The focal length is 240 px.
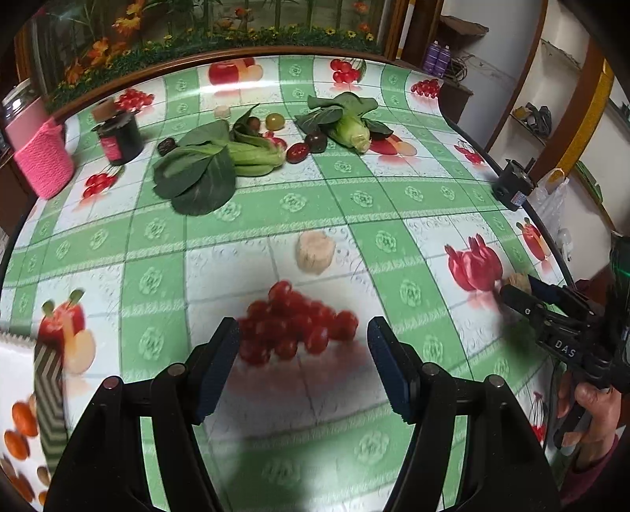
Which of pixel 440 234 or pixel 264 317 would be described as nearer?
pixel 264 317

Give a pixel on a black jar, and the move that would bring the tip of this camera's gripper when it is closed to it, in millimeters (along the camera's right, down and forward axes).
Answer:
[118, 138], offset (-226, -182, 75)

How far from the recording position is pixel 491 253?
0.21 meters

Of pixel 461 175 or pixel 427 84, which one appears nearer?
pixel 461 175

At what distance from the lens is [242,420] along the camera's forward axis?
12.0cm

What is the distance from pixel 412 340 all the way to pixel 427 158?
26.8cm

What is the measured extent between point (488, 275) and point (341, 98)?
28.7 cm

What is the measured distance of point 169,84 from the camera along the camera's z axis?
282mm

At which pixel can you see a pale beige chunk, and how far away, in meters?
(315, 252), 0.167 meters

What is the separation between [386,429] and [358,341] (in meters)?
0.07

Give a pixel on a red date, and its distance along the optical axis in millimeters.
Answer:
[297,153], 238 millimeters

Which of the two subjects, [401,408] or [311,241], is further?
[311,241]

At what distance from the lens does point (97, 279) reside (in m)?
0.15

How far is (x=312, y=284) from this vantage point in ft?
0.57

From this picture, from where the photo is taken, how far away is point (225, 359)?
93 mm

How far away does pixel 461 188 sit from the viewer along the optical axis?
270mm

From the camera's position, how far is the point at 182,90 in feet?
0.97

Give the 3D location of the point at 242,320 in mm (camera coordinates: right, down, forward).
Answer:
(-40, 41, 154)

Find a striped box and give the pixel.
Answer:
[47, 394]

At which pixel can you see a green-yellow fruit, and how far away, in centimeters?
(275, 121), 27.4 centimeters

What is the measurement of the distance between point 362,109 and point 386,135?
0.05 metres

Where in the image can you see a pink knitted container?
(43,162)

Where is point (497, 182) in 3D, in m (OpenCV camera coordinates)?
(0.304, -0.119, 0.274)
